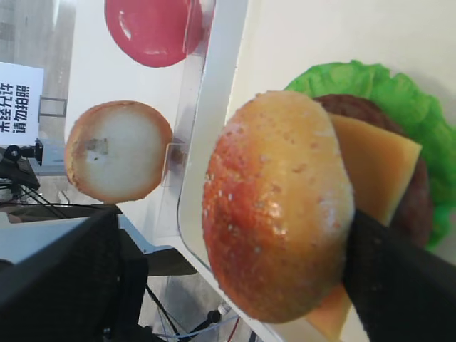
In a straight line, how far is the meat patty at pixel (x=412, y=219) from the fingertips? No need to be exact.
0.07 meters
